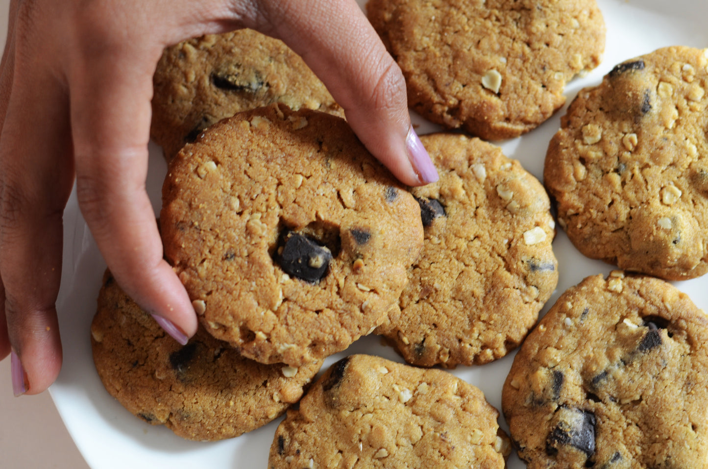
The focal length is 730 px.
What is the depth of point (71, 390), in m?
0.20
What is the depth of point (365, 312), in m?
0.17
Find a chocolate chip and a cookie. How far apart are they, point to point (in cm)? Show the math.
Chocolate chip: at (303, 257), depth ~ 17.0 cm
Cookie: at (287, 234), depth ~ 17.2 cm
Offset in the image plane ~ 0.7 cm
Depth offset = 17.2 - 17.0 = 0.2 cm
Total distance = sqrt(offset in the image plane**2 + depth offset**2) = sqrt(0.7**2 + 0.2**2) = 0.7 cm
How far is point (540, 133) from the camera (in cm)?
21.0
